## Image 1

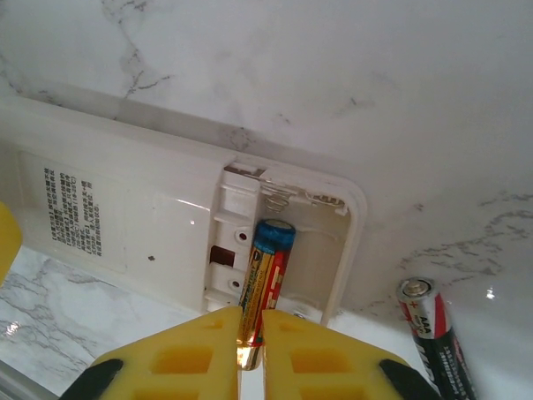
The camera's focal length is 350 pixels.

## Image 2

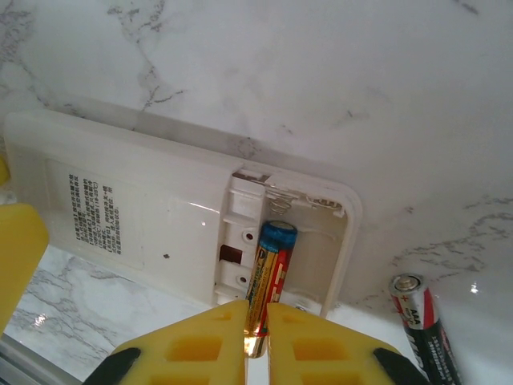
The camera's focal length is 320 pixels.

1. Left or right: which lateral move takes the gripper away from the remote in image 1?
right
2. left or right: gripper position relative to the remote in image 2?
right
